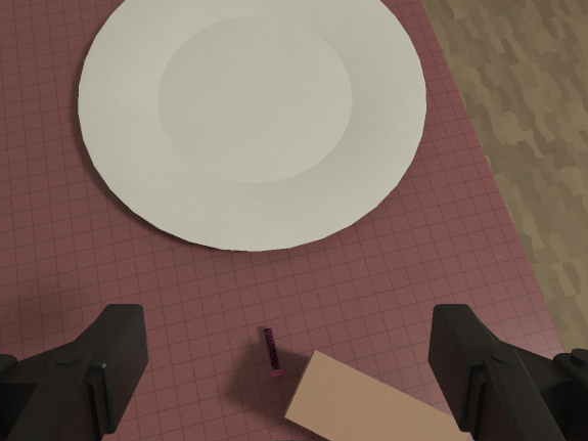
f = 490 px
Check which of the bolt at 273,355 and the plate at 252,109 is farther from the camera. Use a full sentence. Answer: Of the pair the bolt at 273,355 and the plate at 252,109, the one farther out is the plate.
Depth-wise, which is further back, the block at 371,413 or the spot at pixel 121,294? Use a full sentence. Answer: Of the block at 371,413 and the spot at pixel 121,294, the camera is farther from the spot at pixel 121,294.
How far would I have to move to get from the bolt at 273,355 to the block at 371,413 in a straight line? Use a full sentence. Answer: The distance of the bolt at 273,355 from the block at 371,413 is about 0.081 m.
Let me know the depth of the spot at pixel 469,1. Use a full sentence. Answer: The estimated depth of the spot at pixel 469,1 from the camera is 1.569 m.
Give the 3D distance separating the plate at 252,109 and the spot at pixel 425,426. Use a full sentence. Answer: The distance of the plate at 252,109 from the spot at pixel 425,426 is about 0.259 m.
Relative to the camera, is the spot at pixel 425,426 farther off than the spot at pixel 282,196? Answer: No.
